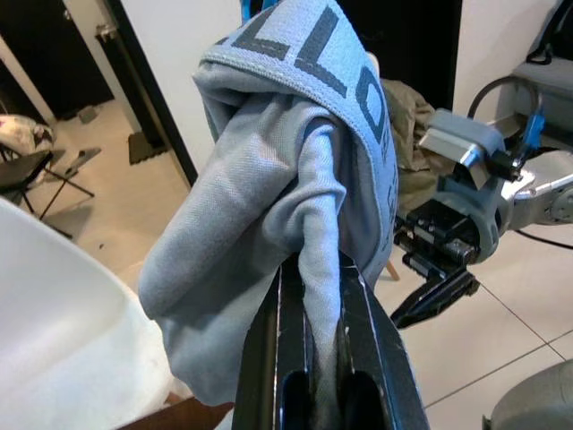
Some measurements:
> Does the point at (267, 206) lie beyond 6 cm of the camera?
Yes
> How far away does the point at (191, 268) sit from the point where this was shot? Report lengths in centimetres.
10 cm
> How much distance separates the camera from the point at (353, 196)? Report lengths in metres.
0.11 m
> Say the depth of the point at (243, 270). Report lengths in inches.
4 in
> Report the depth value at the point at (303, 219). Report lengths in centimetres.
8 cm
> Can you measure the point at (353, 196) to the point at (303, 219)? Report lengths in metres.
0.03 m
